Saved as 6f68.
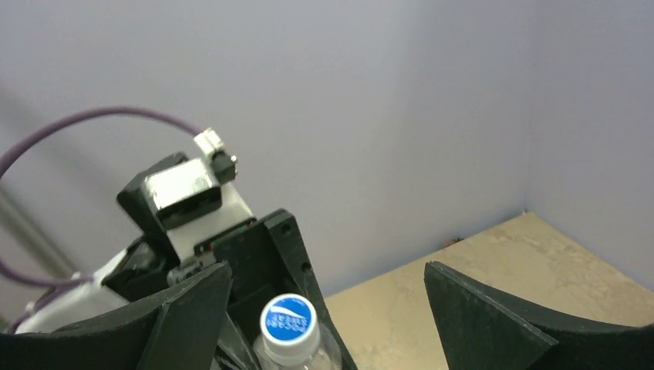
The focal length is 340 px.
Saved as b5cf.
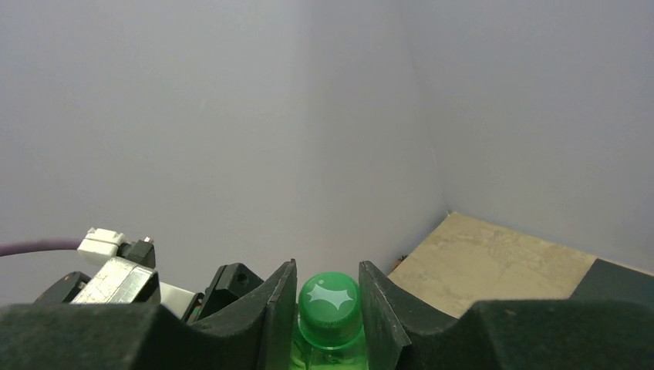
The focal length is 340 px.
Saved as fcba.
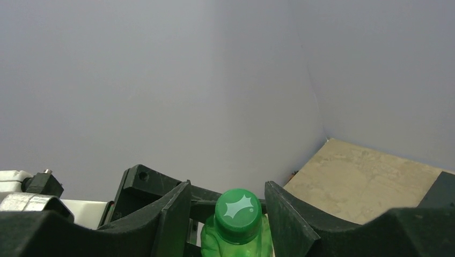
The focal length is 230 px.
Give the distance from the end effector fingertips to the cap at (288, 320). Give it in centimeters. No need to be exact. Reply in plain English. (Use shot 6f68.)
Distance from the claw tips to the cap at (288, 320) is estimated at 5 cm.
